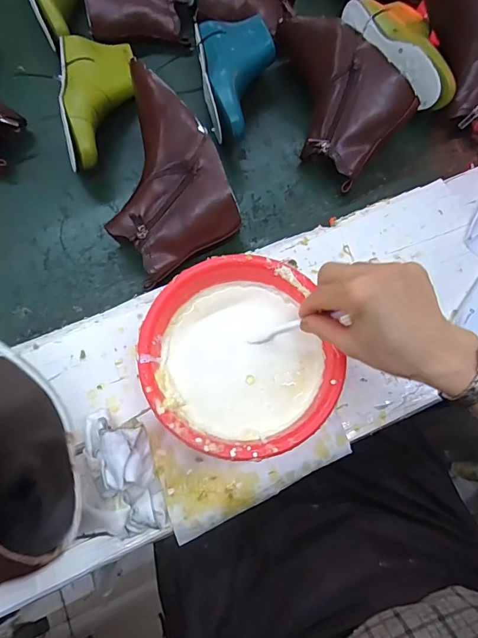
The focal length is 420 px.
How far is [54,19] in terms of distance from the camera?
0.601 metres

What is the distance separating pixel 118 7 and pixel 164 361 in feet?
1.761

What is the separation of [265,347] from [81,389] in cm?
20.3

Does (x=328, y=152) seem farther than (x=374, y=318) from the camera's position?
Yes

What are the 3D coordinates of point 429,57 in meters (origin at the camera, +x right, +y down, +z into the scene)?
(0.255, -0.350, 0.558)

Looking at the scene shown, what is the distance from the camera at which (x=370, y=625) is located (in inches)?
10.77

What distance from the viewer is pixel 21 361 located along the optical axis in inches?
14.12

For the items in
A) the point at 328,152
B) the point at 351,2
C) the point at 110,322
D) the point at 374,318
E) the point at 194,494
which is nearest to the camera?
the point at 374,318

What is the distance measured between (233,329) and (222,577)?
267 millimetres

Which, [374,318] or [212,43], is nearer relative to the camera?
[374,318]

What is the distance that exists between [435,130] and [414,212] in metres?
0.161

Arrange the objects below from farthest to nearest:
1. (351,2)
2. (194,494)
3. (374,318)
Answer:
(351,2)
(194,494)
(374,318)

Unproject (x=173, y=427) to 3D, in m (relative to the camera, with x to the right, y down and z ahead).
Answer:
(-0.058, 0.096, 0.370)

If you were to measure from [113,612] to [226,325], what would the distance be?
97.8 cm

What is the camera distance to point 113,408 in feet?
1.448

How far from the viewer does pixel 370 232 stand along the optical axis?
1.691ft

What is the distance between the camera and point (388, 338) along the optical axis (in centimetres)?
31.2

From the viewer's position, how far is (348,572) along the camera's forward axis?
365 mm

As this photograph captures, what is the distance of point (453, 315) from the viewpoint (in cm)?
48.5

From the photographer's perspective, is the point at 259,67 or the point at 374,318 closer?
the point at 374,318

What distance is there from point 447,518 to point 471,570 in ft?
0.208

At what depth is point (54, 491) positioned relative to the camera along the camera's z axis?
35.8 cm

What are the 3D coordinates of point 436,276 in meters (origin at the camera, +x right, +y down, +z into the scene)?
(0.240, -0.052, 0.506)
